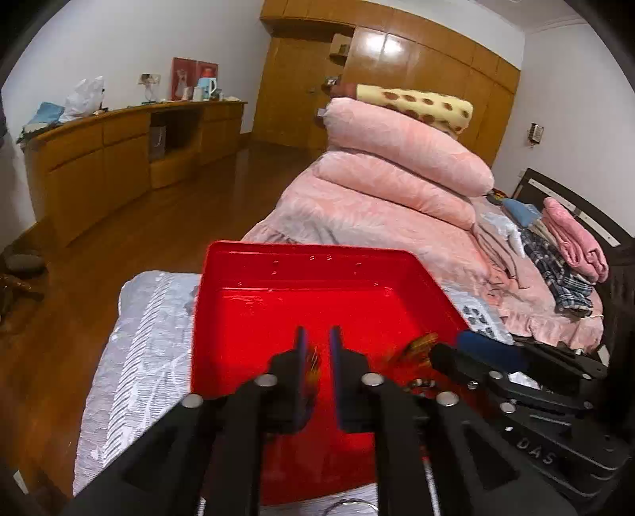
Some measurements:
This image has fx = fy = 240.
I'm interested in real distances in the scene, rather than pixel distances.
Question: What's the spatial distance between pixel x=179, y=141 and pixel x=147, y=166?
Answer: About 60.7 cm.

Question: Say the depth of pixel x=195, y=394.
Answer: I'd say 6.6 cm.

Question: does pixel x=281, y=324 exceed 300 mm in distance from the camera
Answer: no

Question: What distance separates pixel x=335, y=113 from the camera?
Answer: It's roughly 66.4 cm from the lens.

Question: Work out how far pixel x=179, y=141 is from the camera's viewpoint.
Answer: Pixel x=179, y=141 sits about 161.8 cm away.

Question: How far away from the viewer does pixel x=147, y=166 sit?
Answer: Close to 118.9 cm.

